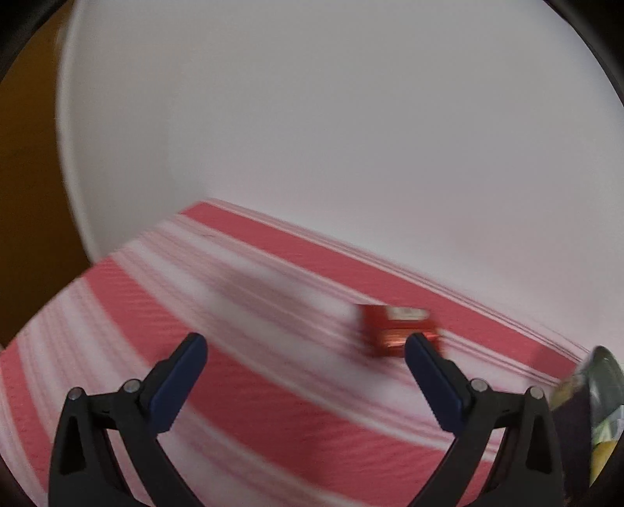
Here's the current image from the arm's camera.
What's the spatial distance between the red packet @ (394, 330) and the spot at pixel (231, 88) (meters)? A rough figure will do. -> approx. 0.36 m
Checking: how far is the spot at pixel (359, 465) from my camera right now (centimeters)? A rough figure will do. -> approx. 11 cm
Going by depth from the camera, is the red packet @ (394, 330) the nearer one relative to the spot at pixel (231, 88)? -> yep
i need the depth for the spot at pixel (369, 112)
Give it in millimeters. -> approx. 220 mm
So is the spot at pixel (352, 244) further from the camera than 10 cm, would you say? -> yep
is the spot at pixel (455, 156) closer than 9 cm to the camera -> nope
